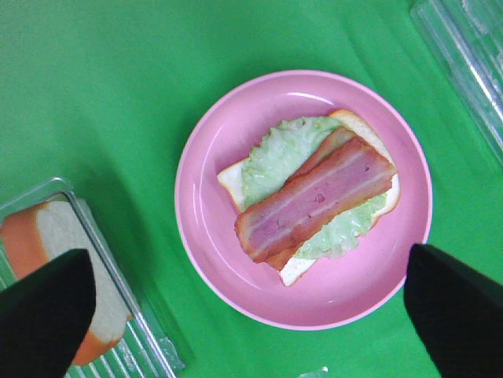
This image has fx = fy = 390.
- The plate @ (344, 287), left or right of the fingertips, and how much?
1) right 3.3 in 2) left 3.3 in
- 1
